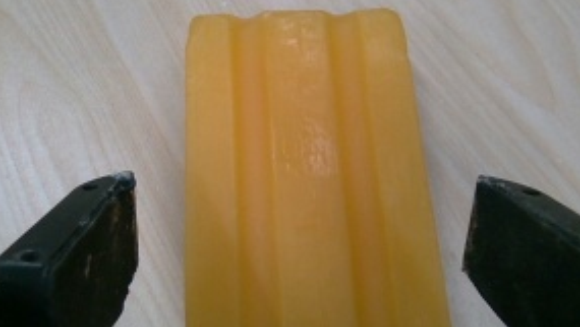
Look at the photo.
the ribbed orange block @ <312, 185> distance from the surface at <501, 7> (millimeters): 119
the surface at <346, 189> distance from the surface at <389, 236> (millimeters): 18
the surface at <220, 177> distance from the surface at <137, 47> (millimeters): 77
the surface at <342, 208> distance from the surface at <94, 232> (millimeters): 74
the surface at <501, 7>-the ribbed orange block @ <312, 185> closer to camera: ribbed orange block @ <312, 185>
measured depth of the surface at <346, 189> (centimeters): 13
